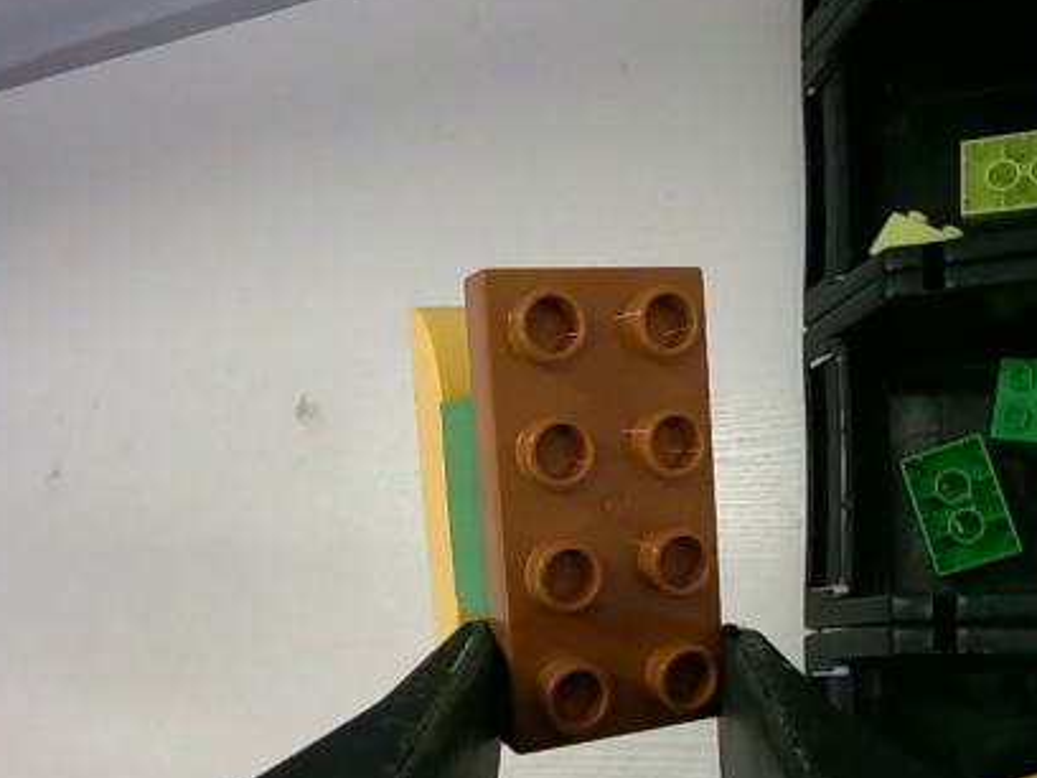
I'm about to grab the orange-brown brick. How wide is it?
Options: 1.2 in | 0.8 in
1.2 in
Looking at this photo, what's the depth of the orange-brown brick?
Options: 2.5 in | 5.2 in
5.2 in
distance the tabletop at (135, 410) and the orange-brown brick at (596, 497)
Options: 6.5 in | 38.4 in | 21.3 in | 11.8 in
21.3 in
